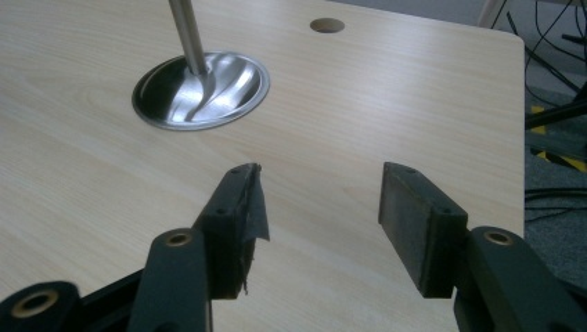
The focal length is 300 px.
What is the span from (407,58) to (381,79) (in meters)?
0.058

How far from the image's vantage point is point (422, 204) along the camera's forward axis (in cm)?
7.5

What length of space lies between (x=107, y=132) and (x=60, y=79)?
12.4 cm

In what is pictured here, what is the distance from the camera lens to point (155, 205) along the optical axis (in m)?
0.225

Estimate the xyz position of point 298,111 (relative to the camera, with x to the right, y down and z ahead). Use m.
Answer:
(0.005, -0.054, 0.297)

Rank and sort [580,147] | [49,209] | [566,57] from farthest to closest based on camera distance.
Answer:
[566,57]
[580,147]
[49,209]

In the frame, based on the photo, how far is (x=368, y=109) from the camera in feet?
0.972

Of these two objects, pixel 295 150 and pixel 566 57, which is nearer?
pixel 295 150

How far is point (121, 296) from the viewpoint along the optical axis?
6.2 centimetres

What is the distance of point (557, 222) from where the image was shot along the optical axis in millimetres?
1036

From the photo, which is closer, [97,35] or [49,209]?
[49,209]

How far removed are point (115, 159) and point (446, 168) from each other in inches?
10.95

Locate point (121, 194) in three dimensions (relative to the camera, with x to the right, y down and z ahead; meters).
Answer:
(-0.133, 0.022, 0.232)

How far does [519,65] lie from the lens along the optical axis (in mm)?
345

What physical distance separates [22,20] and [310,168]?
1.625 feet

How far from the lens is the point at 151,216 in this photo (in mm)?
218

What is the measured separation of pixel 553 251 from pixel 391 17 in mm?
1014

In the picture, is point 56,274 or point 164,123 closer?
point 56,274

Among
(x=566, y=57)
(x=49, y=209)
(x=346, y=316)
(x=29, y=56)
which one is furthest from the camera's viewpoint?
(x=566, y=57)

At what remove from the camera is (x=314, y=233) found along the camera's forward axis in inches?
8.40

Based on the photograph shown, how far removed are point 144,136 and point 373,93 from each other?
22.8cm

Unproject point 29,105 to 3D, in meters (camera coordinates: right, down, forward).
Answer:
(-0.270, -0.061, 0.306)

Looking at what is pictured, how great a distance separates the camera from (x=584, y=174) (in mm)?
1152
